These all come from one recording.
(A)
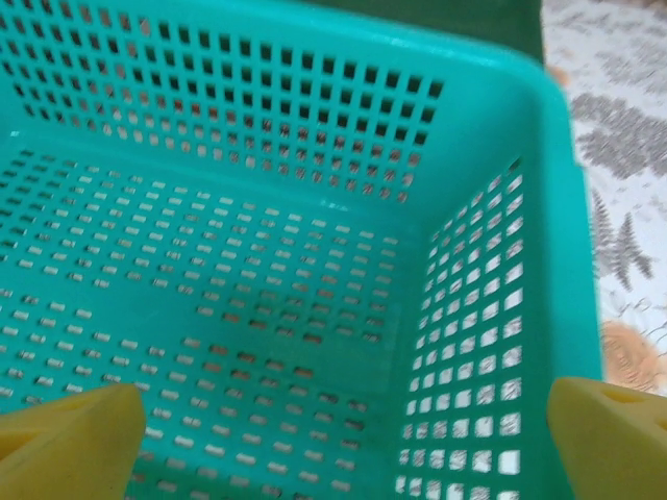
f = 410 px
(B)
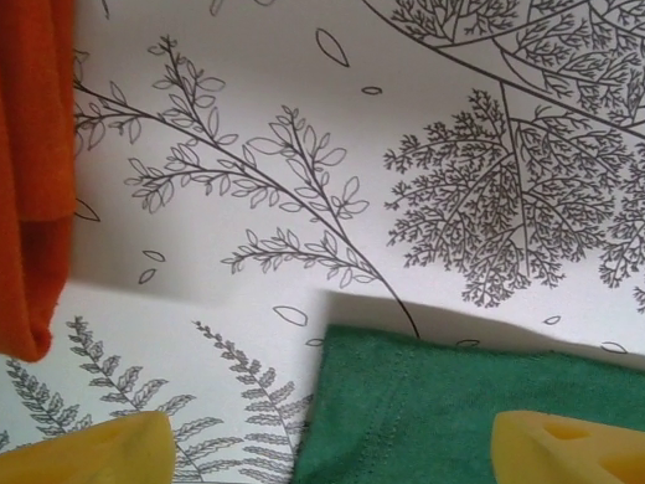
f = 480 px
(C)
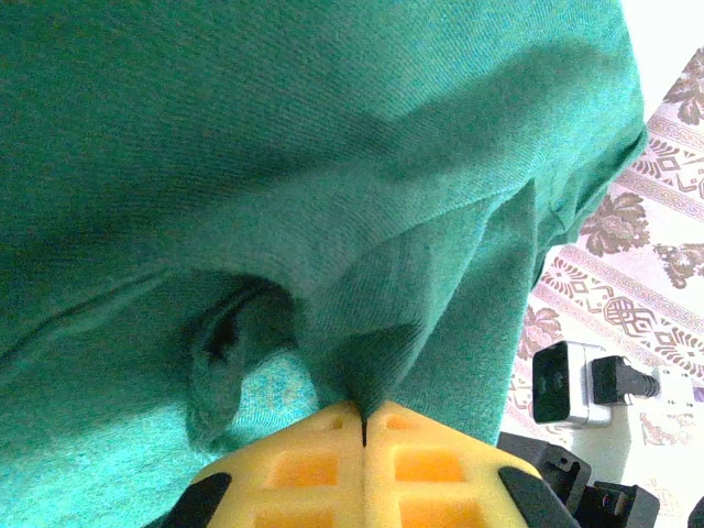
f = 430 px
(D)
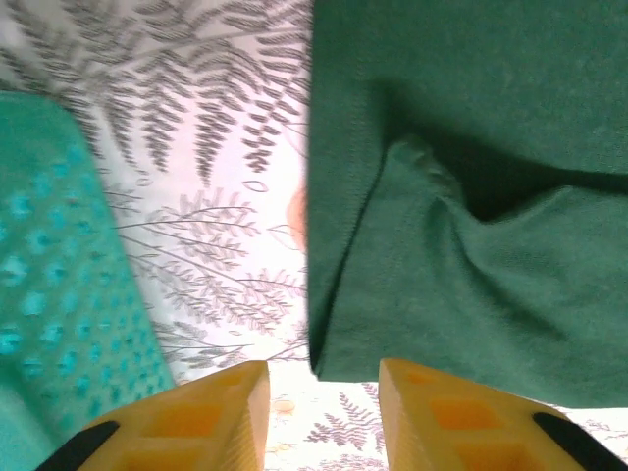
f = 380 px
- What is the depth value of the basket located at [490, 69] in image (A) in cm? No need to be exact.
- 18 centimeters.
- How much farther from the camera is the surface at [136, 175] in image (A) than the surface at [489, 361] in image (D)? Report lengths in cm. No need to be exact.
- 7 centimeters.
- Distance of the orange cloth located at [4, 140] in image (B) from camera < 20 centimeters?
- Yep.
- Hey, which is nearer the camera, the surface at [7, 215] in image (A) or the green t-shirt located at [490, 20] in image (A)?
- The surface at [7, 215] in image (A).
